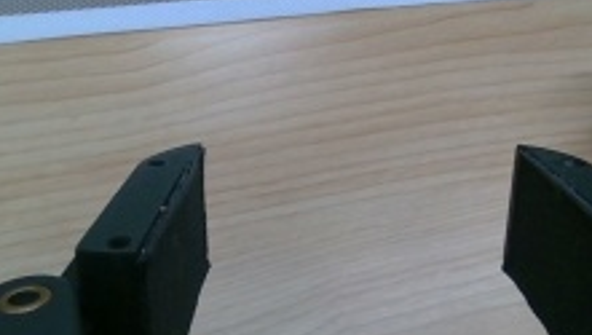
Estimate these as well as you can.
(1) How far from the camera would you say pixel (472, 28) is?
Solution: Estimated at 231 mm.
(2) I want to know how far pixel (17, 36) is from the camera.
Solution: I'd say 202 mm.
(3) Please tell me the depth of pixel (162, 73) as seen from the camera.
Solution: It's about 199 mm away.
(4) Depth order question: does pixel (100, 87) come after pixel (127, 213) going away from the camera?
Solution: yes
